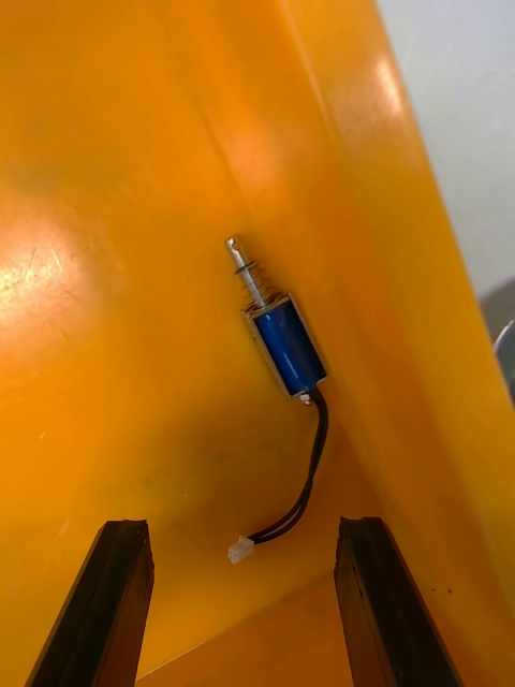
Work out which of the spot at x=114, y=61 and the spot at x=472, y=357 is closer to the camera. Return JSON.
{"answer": "spot at x=472, y=357"}

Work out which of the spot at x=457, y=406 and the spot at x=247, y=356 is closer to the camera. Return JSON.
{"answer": "spot at x=457, y=406"}

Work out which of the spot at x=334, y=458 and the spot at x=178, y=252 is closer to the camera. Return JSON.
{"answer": "spot at x=178, y=252"}

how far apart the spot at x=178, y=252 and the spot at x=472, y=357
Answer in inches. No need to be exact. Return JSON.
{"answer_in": 3}

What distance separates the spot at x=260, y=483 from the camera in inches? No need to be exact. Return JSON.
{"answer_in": 6}

